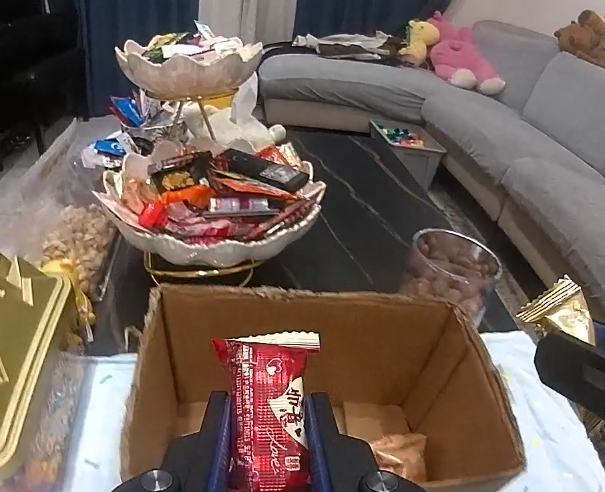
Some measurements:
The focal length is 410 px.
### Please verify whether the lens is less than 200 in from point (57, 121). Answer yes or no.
yes

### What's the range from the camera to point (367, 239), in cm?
65.8 cm

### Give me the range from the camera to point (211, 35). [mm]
570 mm

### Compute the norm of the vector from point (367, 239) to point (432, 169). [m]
1.207 m

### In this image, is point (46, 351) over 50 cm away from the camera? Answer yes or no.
no

